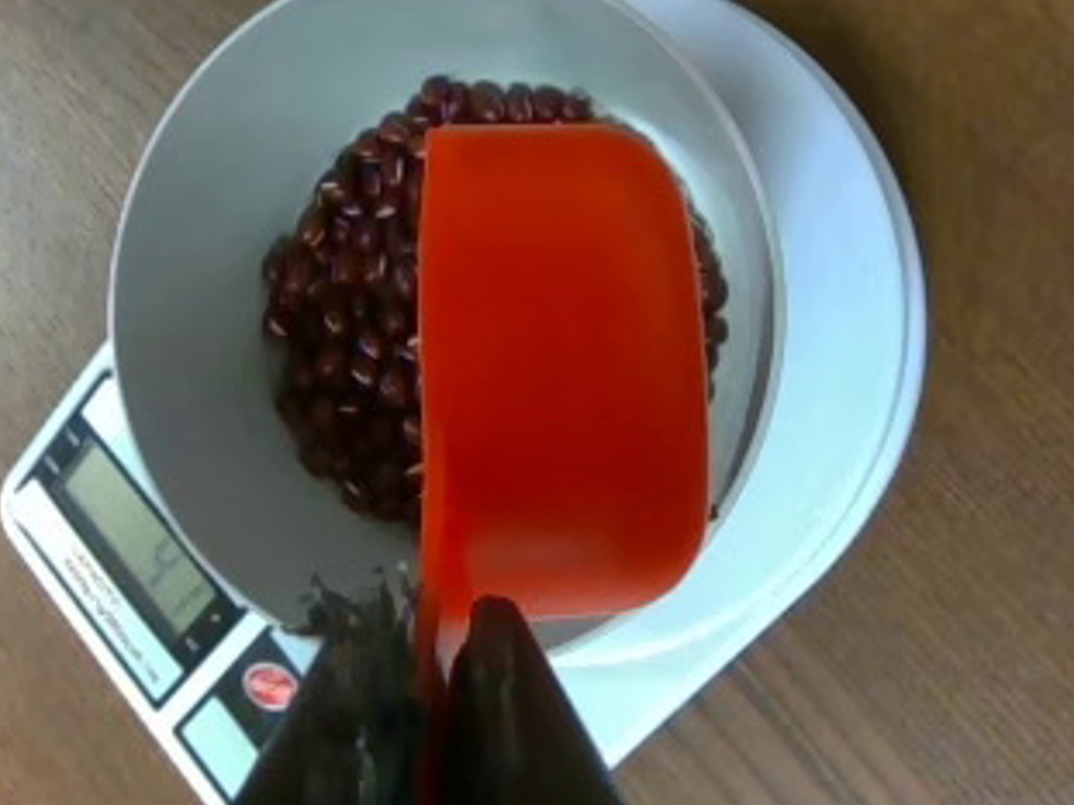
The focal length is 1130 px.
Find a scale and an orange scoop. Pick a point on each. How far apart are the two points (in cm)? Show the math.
Scale: at (202, 668), depth ≈ 27.4 cm
Orange scoop: at (564, 333), depth ≈ 10.8 cm
Difference in the image plane ≈ 12.0 cm
Depth difference = 27.4 − 10.8 = 16.6 cm
Straight-line distance = √(difference in the image plane² + depth difference²) = √(12.0² + 16.6²) = 20.5 cm
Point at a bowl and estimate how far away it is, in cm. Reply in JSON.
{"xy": [471, 15], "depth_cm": 20.9}
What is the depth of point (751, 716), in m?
0.246
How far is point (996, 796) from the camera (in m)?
0.229
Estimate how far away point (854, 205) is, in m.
0.209
